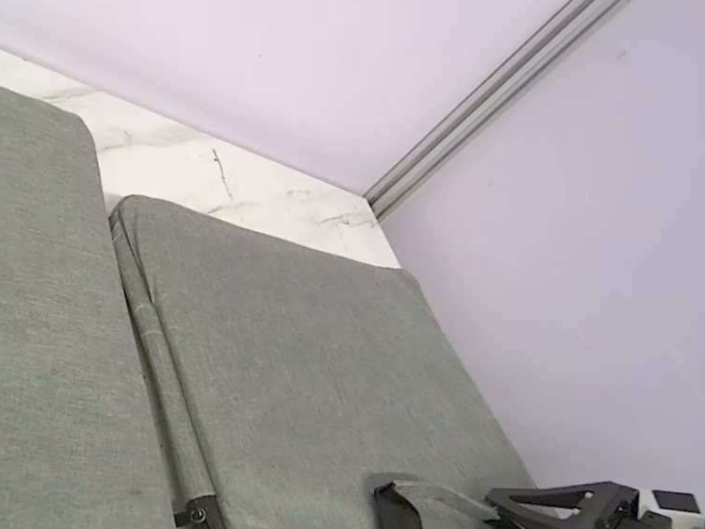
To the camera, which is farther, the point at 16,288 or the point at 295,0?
the point at 295,0

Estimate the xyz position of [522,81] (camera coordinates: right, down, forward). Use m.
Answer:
(0.183, -0.202, 0.887)

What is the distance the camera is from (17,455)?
259mm

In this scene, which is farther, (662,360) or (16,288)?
(662,360)

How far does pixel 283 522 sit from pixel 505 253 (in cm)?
55.9

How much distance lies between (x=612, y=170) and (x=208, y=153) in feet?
1.454

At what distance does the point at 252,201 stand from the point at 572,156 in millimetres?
384

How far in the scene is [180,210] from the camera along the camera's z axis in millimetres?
507

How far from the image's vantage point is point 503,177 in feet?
2.948

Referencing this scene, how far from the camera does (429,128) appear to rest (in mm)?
913

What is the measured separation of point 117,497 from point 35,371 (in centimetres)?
7.4

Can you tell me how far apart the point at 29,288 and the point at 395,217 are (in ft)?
2.252

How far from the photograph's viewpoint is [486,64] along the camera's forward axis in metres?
0.873

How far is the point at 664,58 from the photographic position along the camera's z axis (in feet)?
2.726

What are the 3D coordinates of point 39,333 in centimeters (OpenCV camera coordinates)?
(-16.6, 3.4, 30.9)

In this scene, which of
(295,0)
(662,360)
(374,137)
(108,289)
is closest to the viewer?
(108,289)

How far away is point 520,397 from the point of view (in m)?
0.829

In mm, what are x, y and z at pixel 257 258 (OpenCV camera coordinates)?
(-83, -5, 550)

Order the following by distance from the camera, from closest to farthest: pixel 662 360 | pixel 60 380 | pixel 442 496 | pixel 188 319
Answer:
1. pixel 60 380
2. pixel 188 319
3. pixel 442 496
4. pixel 662 360

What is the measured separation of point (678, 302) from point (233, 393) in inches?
20.53

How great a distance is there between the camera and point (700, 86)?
808 mm

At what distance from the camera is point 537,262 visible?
2.801 feet
